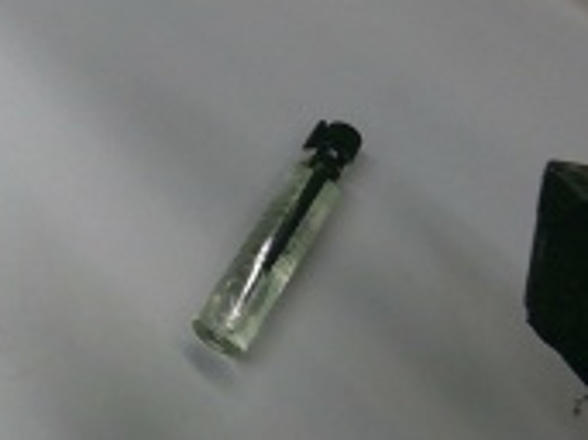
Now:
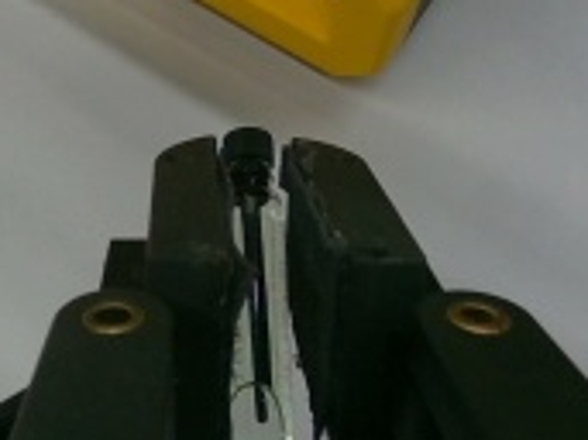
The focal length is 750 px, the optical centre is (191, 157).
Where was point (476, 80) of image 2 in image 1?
out of view
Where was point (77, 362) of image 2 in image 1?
on the gripper
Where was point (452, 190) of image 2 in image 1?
out of view
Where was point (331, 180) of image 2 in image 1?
on the gripper
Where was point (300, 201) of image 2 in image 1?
on the gripper
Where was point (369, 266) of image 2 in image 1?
on the gripper
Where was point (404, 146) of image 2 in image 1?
out of view
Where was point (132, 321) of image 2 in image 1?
on the gripper
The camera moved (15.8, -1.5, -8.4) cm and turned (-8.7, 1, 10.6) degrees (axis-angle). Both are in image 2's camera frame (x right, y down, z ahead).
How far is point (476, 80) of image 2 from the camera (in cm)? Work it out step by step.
In image 1: out of view, so can't triangulate
Depth by eye ≈ 23.4 cm
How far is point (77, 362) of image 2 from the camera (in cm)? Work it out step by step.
In image 1: it moves with the camera, so can't triangulate
Depth by eye ≈ 6.4 cm
